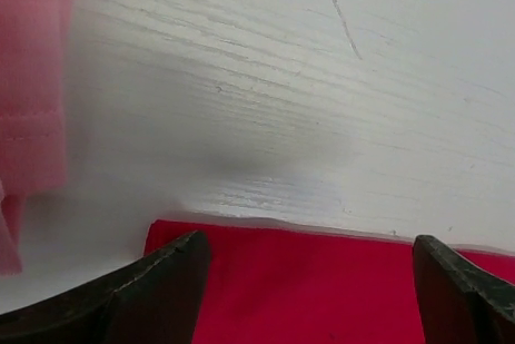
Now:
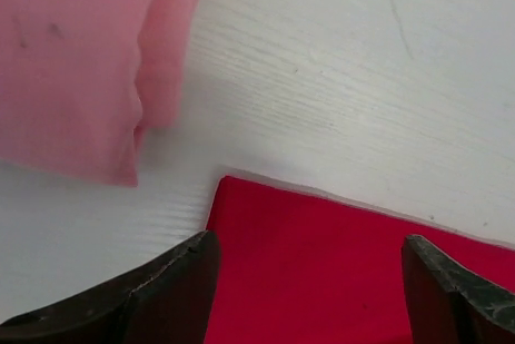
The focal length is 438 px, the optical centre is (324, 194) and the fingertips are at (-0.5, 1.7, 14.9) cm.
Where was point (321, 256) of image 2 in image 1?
[279, 292]
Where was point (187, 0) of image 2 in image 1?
[49, 18]
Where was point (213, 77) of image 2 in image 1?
[109, 111]
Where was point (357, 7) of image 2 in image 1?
[289, 3]
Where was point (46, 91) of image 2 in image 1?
out of view
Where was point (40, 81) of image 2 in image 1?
out of view
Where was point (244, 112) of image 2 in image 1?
[159, 149]
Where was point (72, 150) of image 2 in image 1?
out of view
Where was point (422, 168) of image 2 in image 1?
[379, 181]
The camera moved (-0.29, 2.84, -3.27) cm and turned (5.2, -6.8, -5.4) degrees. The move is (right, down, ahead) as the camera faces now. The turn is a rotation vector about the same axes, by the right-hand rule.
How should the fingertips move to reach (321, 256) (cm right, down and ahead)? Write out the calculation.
In image 1: (279, 292)
Lens distortion: small
Without the rotation = (279, 292) rotated by (-5.2, 6.8, 5.4) degrees = (320, 332)
Shift in y = 332 - 256 = 76 px
Pixels from centre = 332 - 194 = 138 px
Depth = (focal length · move down - pixels from centre · move ahead) / shift = (438 · 2.84 - 138 · (-3.27)) / 76 = (1243.92 - (-451.26)) / 76 = 1695.18 / 76 = 22.3 cm
Right of the camera = (x - centre x) · depth / focal length = (321 - 324) · 22.3 / 438 = -0.2 cm
Down from the camera = (y - centre y) · depth / focal length = (256 - 194) · 22.3 / 438 = 3.2 cm
Offset = (right, down, depth) - fingertips = (-0.2, 3.2, 22.3) - (-0.5, 1.7, 14.9) = (0.3, 1.5, 7.4) cm
Would the fingertips close on that exact spot? no
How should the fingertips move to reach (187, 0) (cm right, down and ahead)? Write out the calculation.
In image 1: (49, 18)
Lens distortion: small
Without the rotation = (49, 18) rotated by (-5.2, 6.8, 5.4) degrees = (138, 51)
Shift in y = 51 - 0 = 51 px
Pixels from centre = 51 - 194 = -143 px
Depth = (focal length · move down - pixels from centre · move ahead) / shift = (438 · 2.84 - (-143) · (-3.27)) / 51 = (1243.92 - 467.61) / 51 = 776.31 / 51 = 15.2 cm
Right of the camera = (x - centre x) · depth / focal length = (187 - 324) · 15.2 / 438 = -4.8 cm
Down from the camera = (y - centre y) · depth / focal length = (0 - 194) · 15.2 / 438 = -6.7 cm
Offset = (right, down, depth) - fingertips = (-4.8, -6.7, 15.2) - (-0.5, 1.7, 14.9) = (-4.3, -8.4, 0.3) cm
Would the fingertips close on that exact spot? no
